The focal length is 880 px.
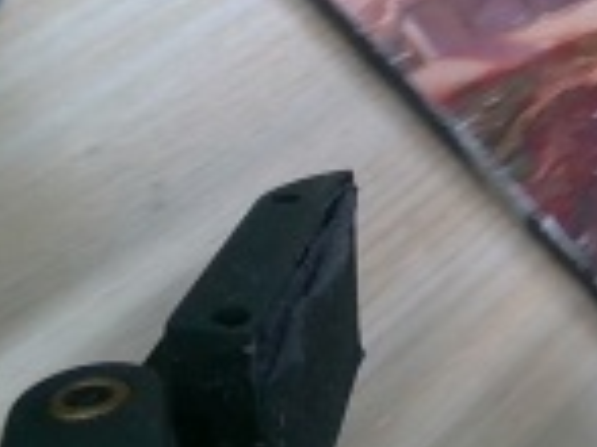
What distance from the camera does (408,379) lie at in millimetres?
120

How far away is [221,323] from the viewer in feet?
0.238

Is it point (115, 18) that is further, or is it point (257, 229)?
point (115, 18)

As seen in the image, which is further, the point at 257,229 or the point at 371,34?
the point at 371,34

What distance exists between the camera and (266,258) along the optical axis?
0.080 metres

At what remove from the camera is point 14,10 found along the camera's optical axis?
139mm

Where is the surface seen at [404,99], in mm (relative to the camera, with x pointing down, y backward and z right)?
(-19, -137, 17)

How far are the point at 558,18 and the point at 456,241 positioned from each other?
4.1cm

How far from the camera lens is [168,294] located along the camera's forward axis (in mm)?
123

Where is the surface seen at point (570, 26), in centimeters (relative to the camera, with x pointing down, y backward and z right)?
(-3.2, -13.6, 4.4)

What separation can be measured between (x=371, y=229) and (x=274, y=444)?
0.194 ft

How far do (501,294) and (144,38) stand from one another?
0.214ft

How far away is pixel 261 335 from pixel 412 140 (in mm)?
70

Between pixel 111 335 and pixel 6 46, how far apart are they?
46 millimetres

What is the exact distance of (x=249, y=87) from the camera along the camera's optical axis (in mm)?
136

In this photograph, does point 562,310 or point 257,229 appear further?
point 562,310

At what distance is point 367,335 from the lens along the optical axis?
0.401ft

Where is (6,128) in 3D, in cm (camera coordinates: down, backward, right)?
(-1.3, -13.1, -3.8)

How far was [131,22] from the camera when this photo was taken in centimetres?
13.9

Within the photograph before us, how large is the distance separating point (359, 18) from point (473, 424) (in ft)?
0.206

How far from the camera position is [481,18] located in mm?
136
